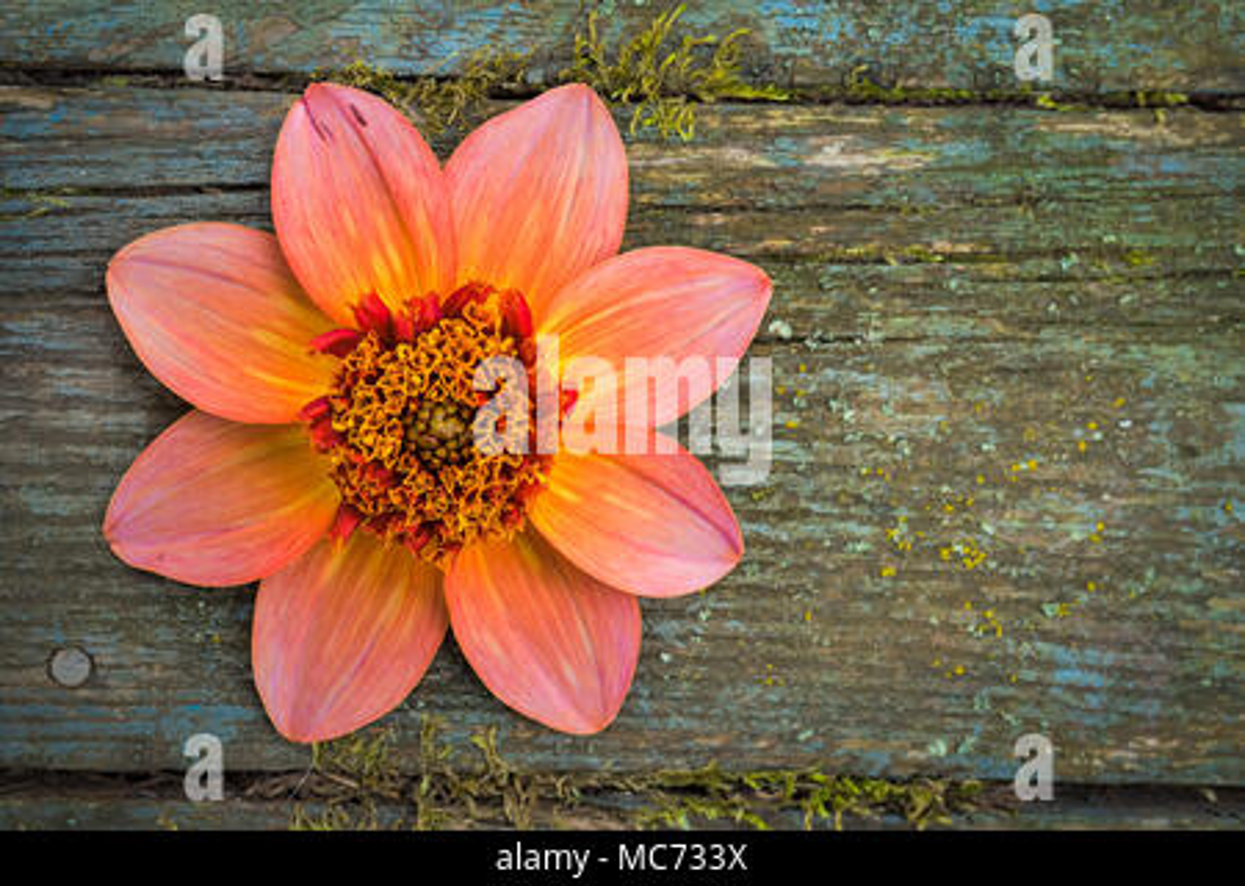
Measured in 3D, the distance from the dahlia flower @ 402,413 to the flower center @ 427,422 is 4 mm.
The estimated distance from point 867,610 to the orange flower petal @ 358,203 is 105 mm.
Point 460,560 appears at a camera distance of 241 mm.
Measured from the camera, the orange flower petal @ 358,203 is 234 mm away.
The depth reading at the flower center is 231 mm.
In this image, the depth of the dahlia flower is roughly 231 mm.
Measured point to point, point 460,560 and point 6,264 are 89 mm apart.
